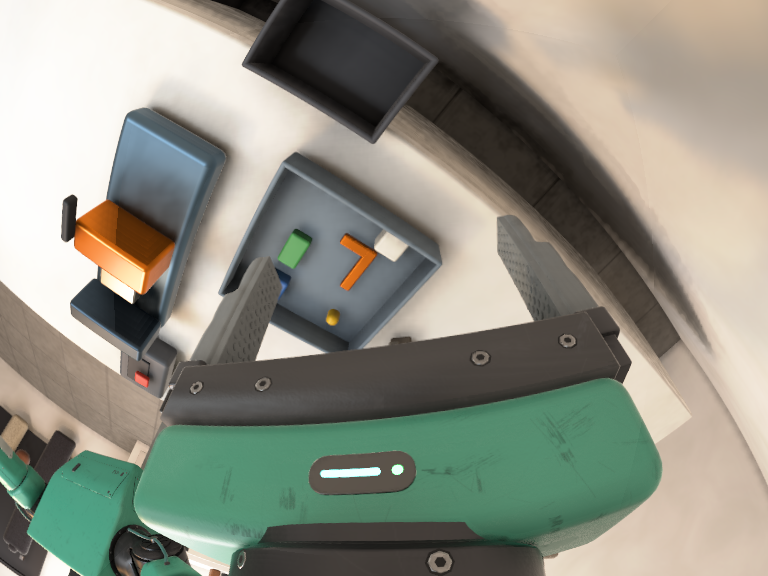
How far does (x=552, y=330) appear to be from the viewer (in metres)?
0.073

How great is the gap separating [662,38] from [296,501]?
0.203 meters

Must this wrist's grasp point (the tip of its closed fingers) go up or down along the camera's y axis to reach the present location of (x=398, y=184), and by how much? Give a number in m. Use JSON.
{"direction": "up", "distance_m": 0.080}

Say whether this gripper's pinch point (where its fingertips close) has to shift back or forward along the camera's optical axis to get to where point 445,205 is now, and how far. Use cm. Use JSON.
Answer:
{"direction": "forward", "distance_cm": 15.8}

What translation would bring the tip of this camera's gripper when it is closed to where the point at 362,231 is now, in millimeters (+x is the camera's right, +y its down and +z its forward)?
(-21, -38, 168)

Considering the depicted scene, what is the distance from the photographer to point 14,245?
1.160 feet

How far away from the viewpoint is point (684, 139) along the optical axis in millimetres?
141

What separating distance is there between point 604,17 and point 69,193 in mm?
567

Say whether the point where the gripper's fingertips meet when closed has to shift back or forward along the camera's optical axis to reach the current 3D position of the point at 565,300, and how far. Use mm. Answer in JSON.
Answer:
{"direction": "back", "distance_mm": 67}

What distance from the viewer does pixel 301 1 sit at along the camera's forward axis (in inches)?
7.60

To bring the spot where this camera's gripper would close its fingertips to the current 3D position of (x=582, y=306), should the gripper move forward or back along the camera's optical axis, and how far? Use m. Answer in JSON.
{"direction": "back", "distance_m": 0.071}

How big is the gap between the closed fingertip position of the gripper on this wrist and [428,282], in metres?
0.215

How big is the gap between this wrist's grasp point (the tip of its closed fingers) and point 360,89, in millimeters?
176

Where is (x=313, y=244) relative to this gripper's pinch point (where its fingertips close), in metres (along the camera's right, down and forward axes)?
(-0.071, -0.027, 0.178)

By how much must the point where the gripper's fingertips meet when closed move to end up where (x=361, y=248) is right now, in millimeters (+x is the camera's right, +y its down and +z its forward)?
(-22, -22, 172)

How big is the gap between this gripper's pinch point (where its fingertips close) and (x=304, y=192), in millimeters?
180

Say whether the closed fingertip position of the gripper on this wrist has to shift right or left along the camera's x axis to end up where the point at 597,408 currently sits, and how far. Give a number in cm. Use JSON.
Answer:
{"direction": "right", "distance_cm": 4.0}

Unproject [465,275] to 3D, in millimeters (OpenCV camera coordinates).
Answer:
(89, -14, 366)

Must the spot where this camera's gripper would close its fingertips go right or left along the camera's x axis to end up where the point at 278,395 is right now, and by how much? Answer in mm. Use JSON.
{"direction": "left", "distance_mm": 24}

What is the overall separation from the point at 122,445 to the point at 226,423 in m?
3.896
